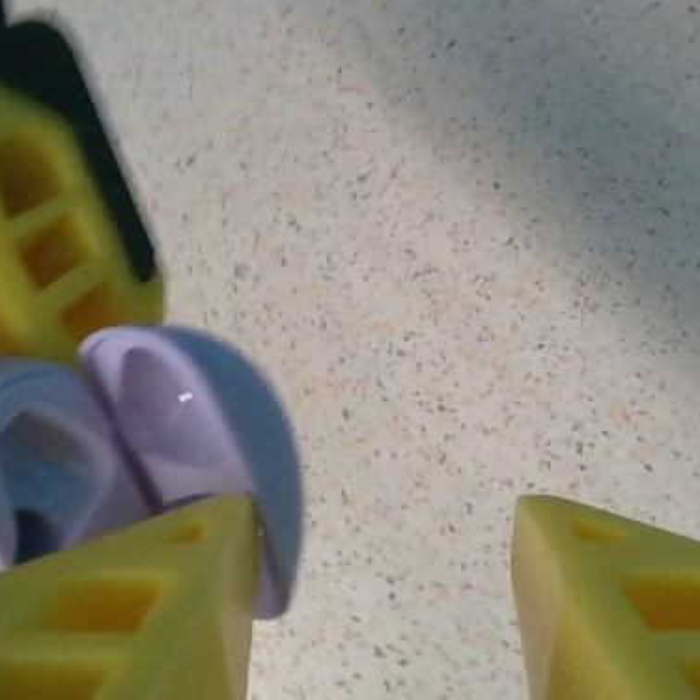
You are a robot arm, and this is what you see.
I need the offset from my fingertips to the lid at <195, 439> along my own left/right, up/down and forward/back axes. Roughly is fine.
24 millimeters to the left, then 12 millimeters up, then 3 millimeters forward.
